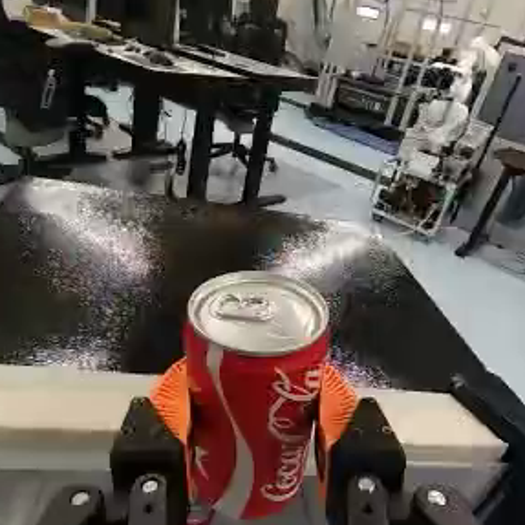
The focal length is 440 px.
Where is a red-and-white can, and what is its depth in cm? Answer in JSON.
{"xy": [257, 328], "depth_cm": 17.5}
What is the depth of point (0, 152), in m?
2.688
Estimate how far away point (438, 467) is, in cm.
31.2
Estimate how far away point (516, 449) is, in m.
0.305
